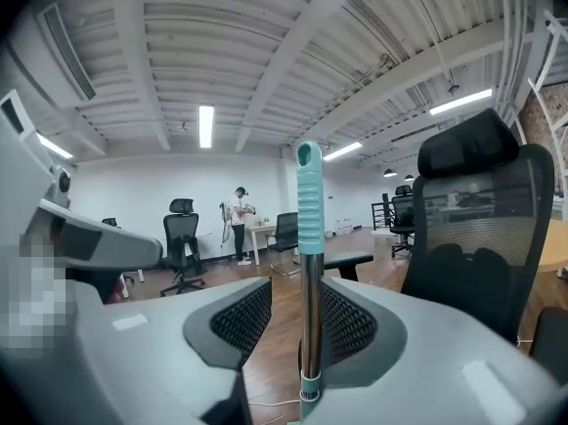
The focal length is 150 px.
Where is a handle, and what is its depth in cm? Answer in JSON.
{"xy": [308, 242], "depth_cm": 11.7}
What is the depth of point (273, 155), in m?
3.998
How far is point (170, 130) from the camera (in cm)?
233.2
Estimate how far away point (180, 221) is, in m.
1.470
